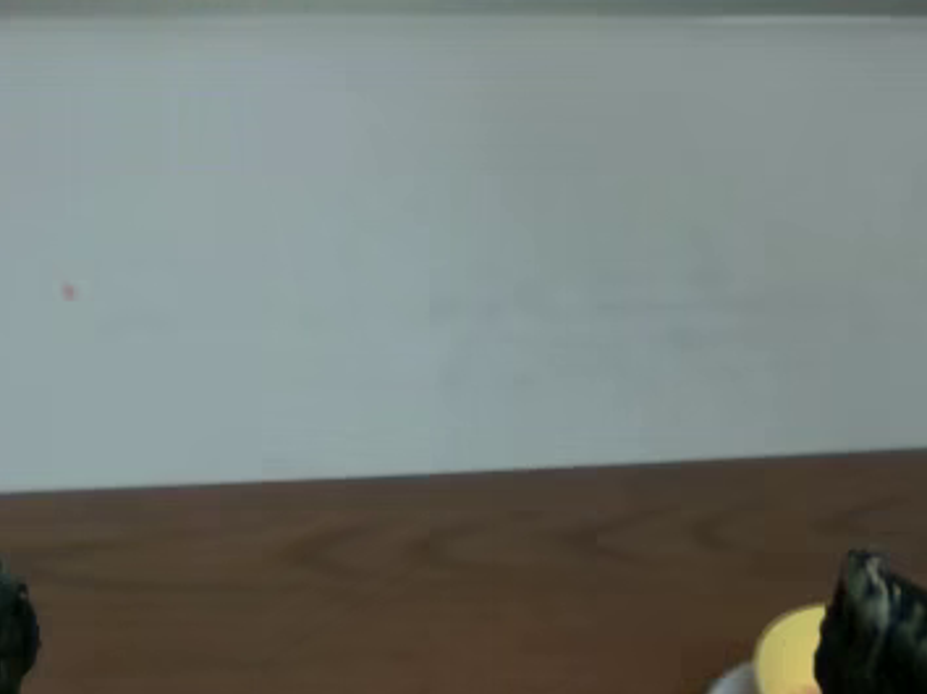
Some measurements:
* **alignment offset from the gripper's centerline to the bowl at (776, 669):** right 16.0 cm and down 25.4 cm
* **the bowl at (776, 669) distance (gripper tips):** 36.9 cm
